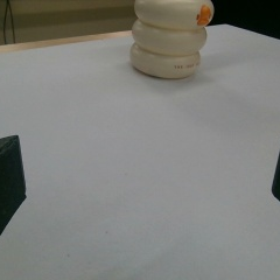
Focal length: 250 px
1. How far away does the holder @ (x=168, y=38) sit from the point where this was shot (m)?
0.319
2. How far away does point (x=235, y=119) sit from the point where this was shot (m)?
0.288
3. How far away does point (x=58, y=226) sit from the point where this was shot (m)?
0.154
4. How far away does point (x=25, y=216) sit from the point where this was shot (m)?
0.156
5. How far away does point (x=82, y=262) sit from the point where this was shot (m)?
0.139
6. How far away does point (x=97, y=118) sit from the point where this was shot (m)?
0.257
